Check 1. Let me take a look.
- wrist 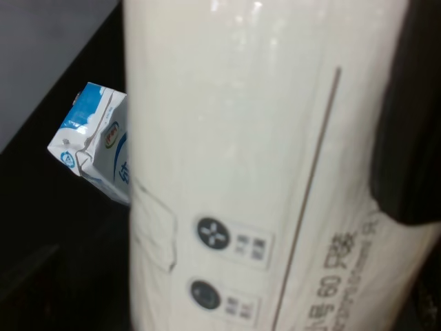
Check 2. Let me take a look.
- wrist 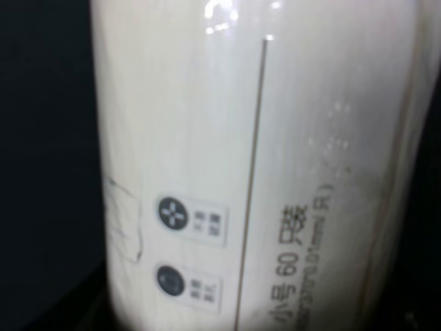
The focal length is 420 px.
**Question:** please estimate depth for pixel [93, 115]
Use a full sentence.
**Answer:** Measured from the camera, pixel [93, 115] is 17.6 cm away.

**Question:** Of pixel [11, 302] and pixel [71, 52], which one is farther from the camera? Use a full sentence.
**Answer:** Between pixel [71, 52] and pixel [11, 302], the greater distance from the camera belongs to pixel [11, 302].

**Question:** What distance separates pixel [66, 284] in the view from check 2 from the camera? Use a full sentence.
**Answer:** Relative to the camera, pixel [66, 284] in the view from check 2 sits at a depth of 19.4 cm.

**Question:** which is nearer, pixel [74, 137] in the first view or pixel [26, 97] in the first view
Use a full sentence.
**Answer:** Measured from the camera, the closer of pixel [74, 137] in the first view and pixel [26, 97] in the first view is pixel [74, 137] in the first view.

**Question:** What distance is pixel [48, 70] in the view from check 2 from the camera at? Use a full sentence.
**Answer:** The depth of pixel [48, 70] in the view from check 2 is 17.2 cm.

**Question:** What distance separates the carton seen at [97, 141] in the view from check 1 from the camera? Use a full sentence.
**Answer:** The camera is separated from the carton seen at [97, 141] in the view from check 1 by 32.8 cm.

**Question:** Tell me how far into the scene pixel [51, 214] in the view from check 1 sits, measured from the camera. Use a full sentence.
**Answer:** The depth of pixel [51, 214] in the view from check 1 is 41.7 cm.

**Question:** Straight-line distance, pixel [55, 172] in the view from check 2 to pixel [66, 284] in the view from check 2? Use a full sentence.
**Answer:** In the real scene, pixel [55, 172] in the view from check 2 and pixel [66, 284] in the view from check 2 are separated by 5.3 cm, point to point.

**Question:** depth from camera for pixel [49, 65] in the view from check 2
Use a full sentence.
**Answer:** The depth at pixel [49, 65] in the view from check 2 is 17.2 cm.

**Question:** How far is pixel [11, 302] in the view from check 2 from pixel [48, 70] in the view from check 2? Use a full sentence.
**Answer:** The distance separating pixel [11, 302] in the view from check 2 and pixel [48, 70] in the view from check 2 is roughly 10.8 cm.

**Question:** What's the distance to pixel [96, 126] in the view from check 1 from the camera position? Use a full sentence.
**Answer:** The distance from the camera to pixel [96, 126] in the view from check 1 is 33.1 cm.

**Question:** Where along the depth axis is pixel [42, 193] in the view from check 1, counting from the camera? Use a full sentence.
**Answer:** Measured from the camera, pixel [42, 193] in the view from check 1 is 43.1 cm away.

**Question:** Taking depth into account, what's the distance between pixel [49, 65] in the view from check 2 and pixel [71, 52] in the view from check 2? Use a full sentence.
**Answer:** From pixel [49, 65] in the view from check 2 to pixel [71, 52] in the view from check 2 it is 1.0 cm.

